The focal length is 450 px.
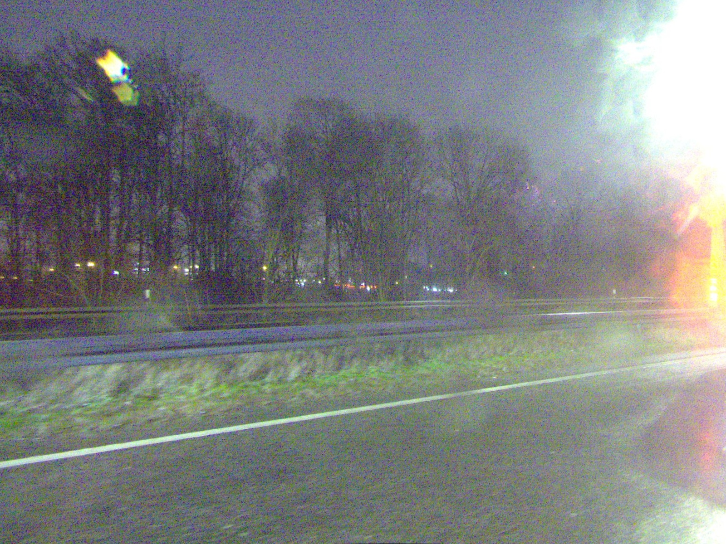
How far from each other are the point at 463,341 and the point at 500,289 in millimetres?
18601

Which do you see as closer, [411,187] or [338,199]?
[411,187]

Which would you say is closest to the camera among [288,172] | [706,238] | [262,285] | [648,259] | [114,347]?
[114,347]

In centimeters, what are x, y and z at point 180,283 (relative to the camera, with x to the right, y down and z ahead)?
(-724, 45, 1835)

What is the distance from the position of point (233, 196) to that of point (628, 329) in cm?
4368

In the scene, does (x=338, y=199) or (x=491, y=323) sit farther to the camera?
(x=338, y=199)

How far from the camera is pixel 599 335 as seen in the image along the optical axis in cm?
928

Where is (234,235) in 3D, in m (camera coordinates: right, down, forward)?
(-7.71, -2.13, 27.54)

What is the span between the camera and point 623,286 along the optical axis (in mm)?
30819

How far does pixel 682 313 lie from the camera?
35.2 feet

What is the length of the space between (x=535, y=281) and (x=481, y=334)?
199ft

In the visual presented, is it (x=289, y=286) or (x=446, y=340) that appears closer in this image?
(x=446, y=340)

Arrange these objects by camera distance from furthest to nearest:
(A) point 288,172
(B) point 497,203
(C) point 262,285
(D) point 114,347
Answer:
(B) point 497,203
(A) point 288,172
(C) point 262,285
(D) point 114,347

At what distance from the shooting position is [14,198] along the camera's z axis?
109ft

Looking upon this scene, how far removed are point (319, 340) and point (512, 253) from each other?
2228 centimetres

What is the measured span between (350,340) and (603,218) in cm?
5650

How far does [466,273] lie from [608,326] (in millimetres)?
15231

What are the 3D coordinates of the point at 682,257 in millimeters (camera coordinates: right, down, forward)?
(26244, -1140, 34998)

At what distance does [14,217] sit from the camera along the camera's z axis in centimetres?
3343

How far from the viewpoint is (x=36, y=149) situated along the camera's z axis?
23841mm

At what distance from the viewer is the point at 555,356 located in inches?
294

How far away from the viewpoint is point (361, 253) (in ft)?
90.6

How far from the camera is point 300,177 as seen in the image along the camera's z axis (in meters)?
24.0
